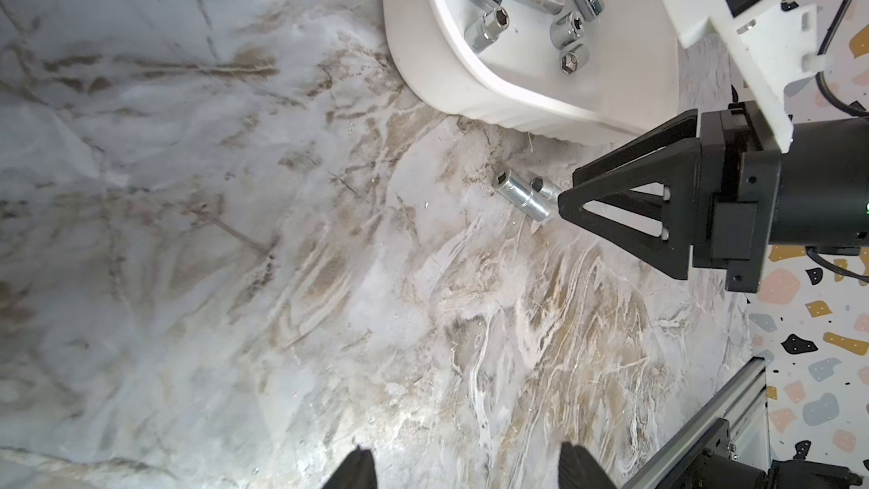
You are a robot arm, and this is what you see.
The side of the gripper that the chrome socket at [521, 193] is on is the right.
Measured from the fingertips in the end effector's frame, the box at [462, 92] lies 0.004 m to the left, 0.073 m up and 0.145 m forward.
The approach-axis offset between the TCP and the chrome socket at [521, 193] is 0.186 m.
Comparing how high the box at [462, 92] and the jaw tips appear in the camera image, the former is higher.
